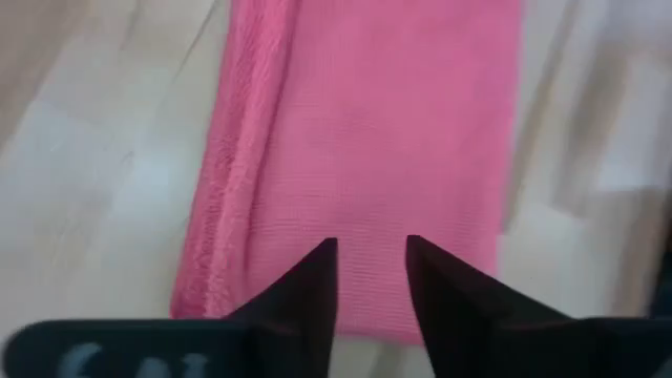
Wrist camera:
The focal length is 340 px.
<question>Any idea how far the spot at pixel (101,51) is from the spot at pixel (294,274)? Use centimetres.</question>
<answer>Roughly 13.8 cm.</answer>
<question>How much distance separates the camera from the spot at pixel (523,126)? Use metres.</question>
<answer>Somewhere near 0.184 m.</answer>
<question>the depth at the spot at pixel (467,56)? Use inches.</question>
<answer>7.1 in, roughly.</answer>
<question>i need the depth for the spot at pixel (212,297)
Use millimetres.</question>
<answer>It's about 137 mm away.</answer>
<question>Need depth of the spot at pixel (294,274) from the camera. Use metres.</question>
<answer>Its depth is about 0.077 m.</answer>
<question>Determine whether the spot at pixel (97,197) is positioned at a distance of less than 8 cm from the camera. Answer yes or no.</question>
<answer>No.</answer>
